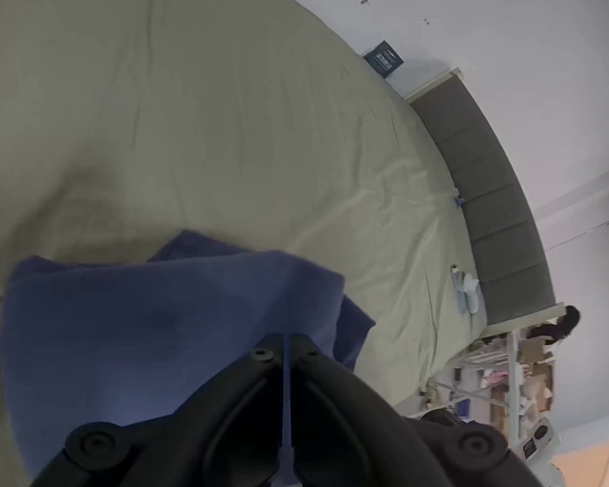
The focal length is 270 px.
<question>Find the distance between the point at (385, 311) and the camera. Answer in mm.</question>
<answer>That's 340mm.</answer>
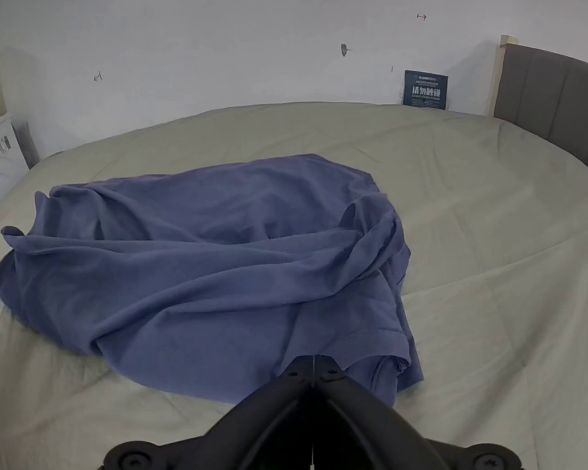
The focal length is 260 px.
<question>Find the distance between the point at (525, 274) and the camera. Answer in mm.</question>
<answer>That's 186mm.</answer>
